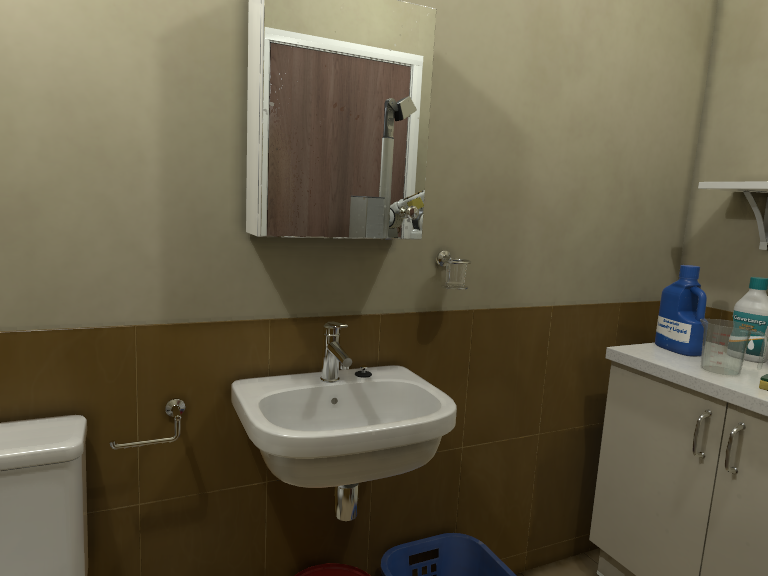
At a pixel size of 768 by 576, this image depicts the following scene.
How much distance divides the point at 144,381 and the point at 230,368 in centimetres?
20.3

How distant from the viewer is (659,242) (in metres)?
2.004

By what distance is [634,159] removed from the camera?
1.880 metres

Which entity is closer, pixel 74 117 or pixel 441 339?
pixel 74 117

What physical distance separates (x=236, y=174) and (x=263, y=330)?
1.318 ft

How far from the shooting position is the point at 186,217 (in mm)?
1292

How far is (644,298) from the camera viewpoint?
202.1cm

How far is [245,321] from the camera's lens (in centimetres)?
139.1

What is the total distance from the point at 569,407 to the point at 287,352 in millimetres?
1077

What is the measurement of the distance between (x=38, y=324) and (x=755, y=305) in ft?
6.556

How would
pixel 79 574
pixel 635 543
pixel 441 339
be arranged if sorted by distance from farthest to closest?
pixel 635 543 → pixel 441 339 → pixel 79 574

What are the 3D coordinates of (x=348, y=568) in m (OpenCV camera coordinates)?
(-0.103, 0.817, 1.579)

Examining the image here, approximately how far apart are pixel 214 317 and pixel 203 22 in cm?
69.1

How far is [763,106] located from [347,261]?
4.875 ft

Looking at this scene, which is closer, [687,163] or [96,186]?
[96,186]

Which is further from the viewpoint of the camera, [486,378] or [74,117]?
[486,378]

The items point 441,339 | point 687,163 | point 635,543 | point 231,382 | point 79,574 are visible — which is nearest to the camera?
point 79,574

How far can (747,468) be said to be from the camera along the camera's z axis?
4.723 feet

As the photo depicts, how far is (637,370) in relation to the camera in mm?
1745

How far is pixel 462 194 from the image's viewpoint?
63.31 inches

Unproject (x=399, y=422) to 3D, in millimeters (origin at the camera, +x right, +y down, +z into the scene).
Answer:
(34, 294, 1185)

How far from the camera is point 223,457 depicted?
4.683 feet

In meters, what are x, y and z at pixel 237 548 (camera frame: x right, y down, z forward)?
(-0.402, 0.716, 1.488)
